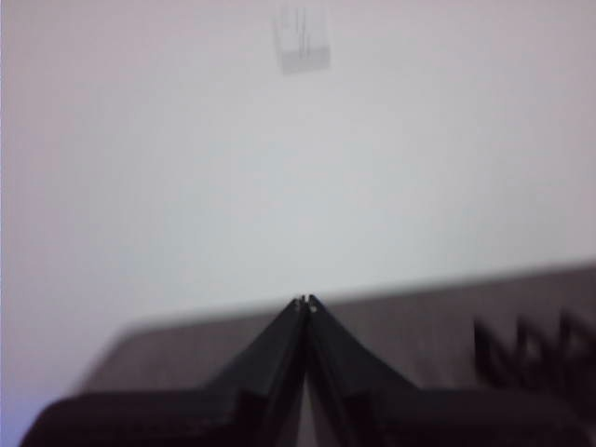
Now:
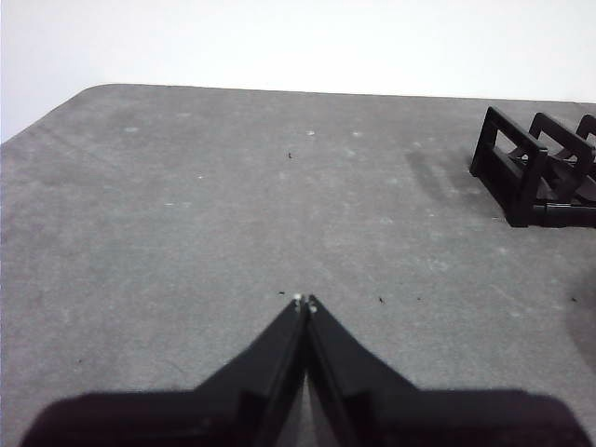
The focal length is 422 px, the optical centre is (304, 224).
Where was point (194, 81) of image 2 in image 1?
[215, 307]
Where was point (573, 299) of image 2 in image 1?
out of view
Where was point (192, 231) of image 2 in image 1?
out of view
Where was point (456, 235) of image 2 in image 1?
out of view
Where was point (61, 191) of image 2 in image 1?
out of view
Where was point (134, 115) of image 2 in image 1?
[167, 360]
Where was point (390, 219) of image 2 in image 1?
out of view
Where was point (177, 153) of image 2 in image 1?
hidden
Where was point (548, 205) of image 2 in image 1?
hidden
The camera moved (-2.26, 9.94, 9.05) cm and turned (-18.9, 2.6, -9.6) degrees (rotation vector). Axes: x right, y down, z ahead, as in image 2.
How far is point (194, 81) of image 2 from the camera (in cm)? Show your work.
Match in image 1: (215, 307)
Lens distortion: small
Without the rotation = (215, 307) rotated by (18.9, -2.6, 9.6) degrees = (194, 149)
Disparity in y = 149 - 81 = 68 px
Pixels from centre = 149 - 224 = -75 px
Depth = (focal length · move down - pixels from centre · move ahead) / disparity = (422 · 9.94 - (-75) · 9.05) / 68 = (4194.68 - (-678.75)) / 68 = 4873.43 / 68 = 71.7 cm
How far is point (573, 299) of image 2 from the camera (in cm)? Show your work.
Match in image 1: out of view, so can't triangulate
Estimated depth ≈ 31.6 cm
